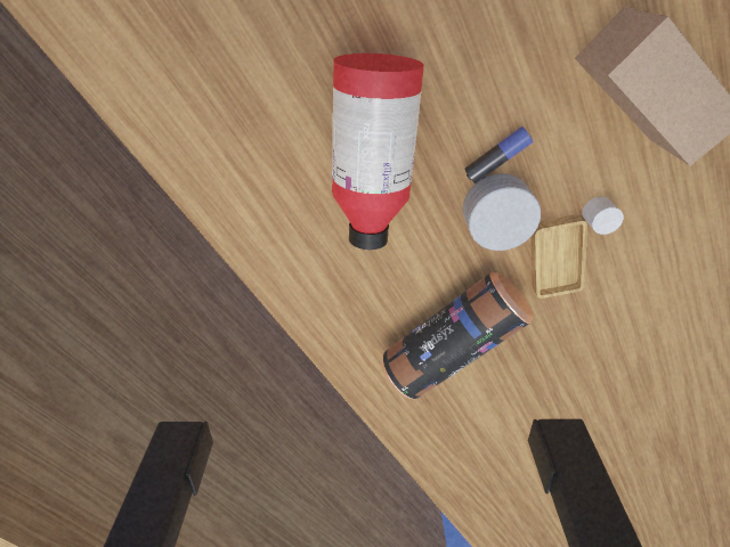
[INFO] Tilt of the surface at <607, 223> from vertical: 90 deg
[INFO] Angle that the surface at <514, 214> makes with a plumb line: 90 deg
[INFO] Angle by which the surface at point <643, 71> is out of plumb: 90 deg
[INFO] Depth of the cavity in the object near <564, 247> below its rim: 0.008 m
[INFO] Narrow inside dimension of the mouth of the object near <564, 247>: 0.035 m
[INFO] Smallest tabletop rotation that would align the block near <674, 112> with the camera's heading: 49 deg
